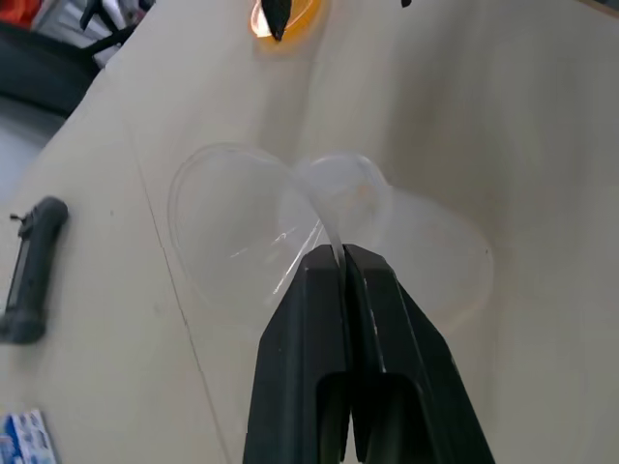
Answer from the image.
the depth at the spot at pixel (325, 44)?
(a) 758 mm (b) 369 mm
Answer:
(b) 369 mm
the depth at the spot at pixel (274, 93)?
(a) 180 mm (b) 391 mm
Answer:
(b) 391 mm
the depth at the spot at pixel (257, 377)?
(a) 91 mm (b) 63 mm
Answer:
(b) 63 mm
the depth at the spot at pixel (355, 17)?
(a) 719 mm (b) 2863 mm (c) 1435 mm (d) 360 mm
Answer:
(d) 360 mm
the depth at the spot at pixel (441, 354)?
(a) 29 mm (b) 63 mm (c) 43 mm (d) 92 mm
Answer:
(b) 63 mm
